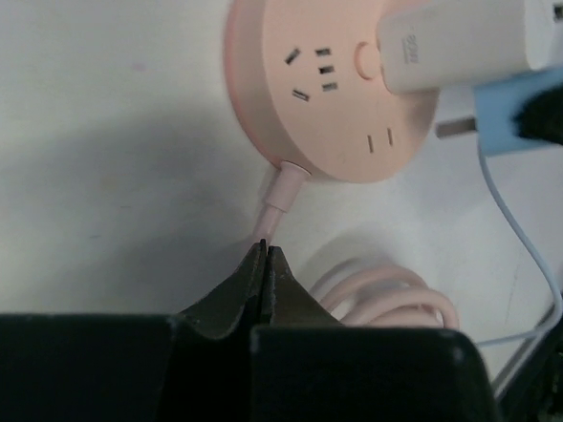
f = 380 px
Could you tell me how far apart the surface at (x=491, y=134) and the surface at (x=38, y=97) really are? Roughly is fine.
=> 15 centimeters
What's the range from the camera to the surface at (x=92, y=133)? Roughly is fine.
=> 12 centimeters
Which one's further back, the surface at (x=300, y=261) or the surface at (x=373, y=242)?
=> the surface at (x=373, y=242)
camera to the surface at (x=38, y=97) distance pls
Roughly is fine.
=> 11 centimeters
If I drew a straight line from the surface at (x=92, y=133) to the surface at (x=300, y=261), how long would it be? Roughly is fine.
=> 10 centimeters
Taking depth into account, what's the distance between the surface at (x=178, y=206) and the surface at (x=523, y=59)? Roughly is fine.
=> 13 centimeters
